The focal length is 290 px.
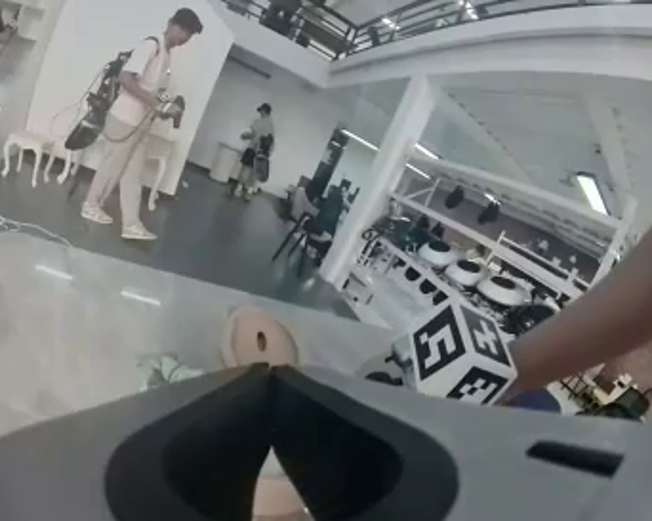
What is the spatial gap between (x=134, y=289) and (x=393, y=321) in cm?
257.8

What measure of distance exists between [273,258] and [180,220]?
1.065 meters

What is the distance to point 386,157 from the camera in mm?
2728

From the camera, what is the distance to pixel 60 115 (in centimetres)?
194.2

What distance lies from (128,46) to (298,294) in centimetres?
304.9

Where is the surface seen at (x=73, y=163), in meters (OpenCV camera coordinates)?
(-2.617, -0.979, 2.177)

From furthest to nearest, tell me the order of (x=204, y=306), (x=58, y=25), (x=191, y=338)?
(x=58, y=25) → (x=204, y=306) → (x=191, y=338)

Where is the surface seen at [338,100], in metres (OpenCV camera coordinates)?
(0.320, -3.023, 4.997)

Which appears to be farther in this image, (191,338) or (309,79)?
(309,79)

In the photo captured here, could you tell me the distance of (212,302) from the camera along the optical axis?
0.584 meters

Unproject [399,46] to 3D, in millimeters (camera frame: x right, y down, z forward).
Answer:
(900, -2301, 2678)

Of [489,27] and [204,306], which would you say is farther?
[489,27]

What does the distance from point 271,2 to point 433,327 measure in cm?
533.6

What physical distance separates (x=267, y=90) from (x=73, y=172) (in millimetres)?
3542

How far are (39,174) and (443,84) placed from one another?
4.027 m

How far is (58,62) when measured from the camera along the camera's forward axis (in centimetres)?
167.1

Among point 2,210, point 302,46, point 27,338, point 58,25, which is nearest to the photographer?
point 27,338

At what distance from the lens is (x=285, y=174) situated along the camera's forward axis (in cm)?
538.8

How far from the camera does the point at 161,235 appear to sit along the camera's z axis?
7.311 feet

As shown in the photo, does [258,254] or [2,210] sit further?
[258,254]

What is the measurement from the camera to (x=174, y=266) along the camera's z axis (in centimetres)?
196.8

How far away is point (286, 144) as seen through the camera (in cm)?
510.7

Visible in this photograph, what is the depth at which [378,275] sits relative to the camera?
3194mm
